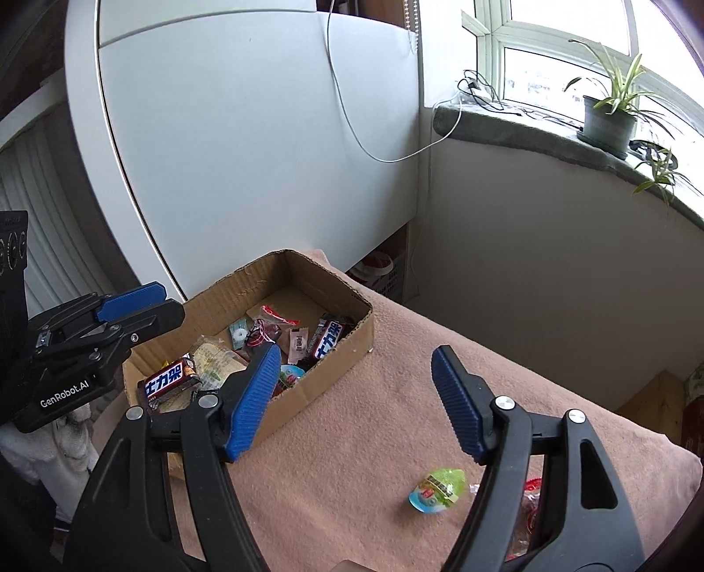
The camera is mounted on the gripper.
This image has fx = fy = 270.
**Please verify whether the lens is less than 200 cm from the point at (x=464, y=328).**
Yes.

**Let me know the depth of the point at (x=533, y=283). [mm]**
598 mm.

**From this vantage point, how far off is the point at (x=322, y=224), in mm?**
486 mm.

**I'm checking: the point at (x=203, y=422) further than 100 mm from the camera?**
No.

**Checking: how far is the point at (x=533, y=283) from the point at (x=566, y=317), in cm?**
15 cm.

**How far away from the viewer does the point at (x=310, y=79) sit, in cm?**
32 cm.

